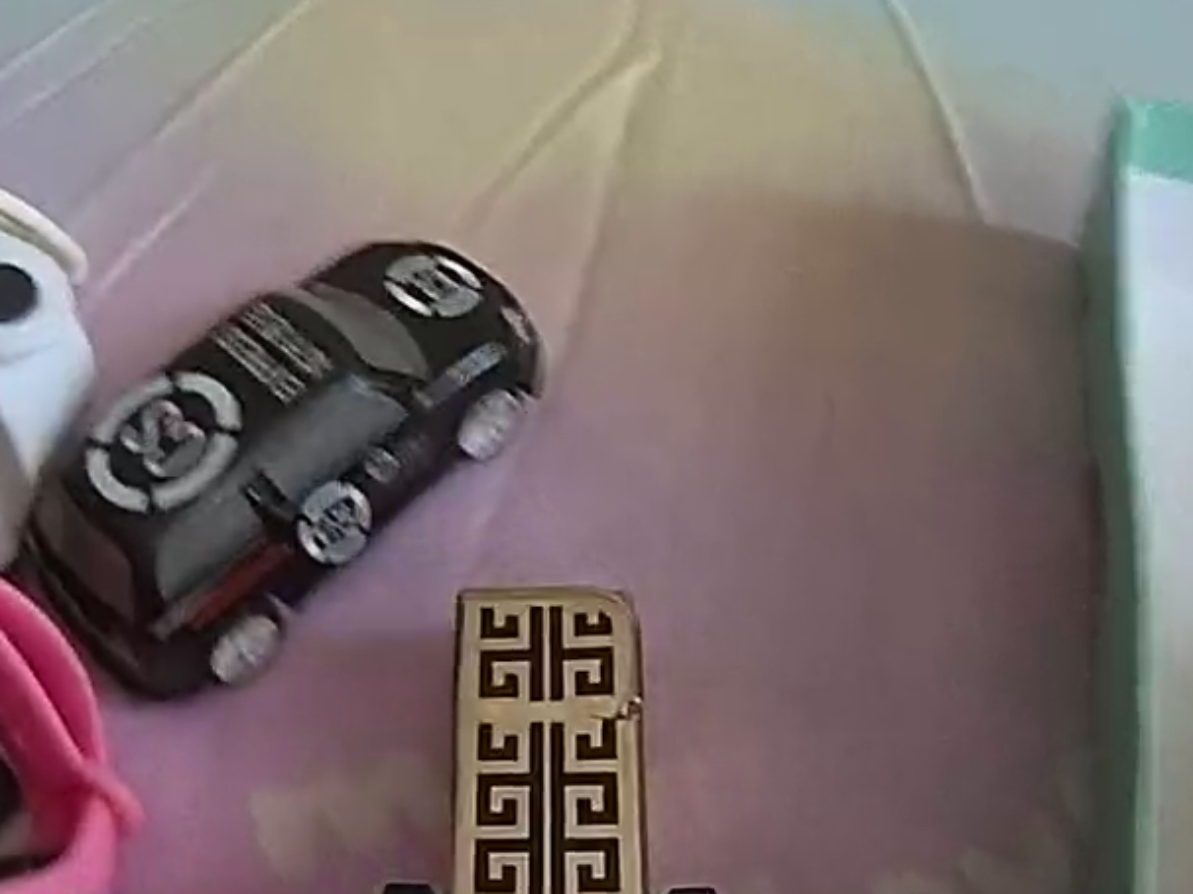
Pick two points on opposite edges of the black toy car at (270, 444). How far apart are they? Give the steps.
Physical size ≈ 3.4 cm
Edges: (182, 348), (366, 548)
Size in the image = √((366 − 182)² + (548 − 348)²) = 272 px
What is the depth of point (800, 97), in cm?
20.4
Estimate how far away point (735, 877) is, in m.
0.13
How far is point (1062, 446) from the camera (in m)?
0.16
